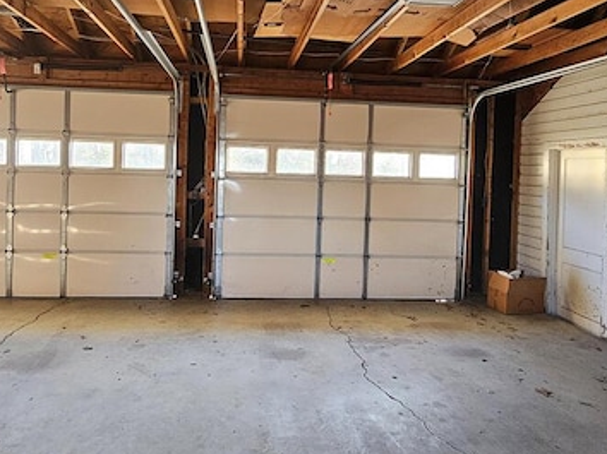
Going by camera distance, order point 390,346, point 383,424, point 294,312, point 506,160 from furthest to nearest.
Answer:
point 506,160 > point 294,312 > point 390,346 > point 383,424

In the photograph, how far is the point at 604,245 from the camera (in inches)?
198

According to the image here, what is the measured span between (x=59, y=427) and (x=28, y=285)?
3.31 m

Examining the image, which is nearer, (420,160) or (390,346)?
(390,346)

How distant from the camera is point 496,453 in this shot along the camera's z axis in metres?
2.95

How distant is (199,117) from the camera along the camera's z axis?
604 centimetres

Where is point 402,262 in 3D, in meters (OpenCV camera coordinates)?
(1.23, 0.42, 6.31)

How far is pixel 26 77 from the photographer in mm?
5486

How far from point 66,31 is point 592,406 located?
18.5 feet

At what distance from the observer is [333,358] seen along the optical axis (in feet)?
14.0

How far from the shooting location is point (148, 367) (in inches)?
154

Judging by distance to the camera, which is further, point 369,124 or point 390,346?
point 369,124

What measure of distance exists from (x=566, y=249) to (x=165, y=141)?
4784 mm

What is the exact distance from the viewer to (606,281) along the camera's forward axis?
16.5 feet

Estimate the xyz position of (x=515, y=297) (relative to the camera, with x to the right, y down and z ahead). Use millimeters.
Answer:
(2403, 766, 5793)

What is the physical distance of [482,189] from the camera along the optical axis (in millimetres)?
6626

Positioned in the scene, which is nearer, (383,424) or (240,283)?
(383,424)

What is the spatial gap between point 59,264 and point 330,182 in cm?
338

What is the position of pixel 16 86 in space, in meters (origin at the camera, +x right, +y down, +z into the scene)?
(-3.36, -1.66, 5.47)

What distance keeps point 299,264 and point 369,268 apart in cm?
89

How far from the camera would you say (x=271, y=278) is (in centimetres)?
610

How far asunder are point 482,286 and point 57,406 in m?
5.39

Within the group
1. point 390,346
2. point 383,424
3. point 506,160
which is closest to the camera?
point 383,424
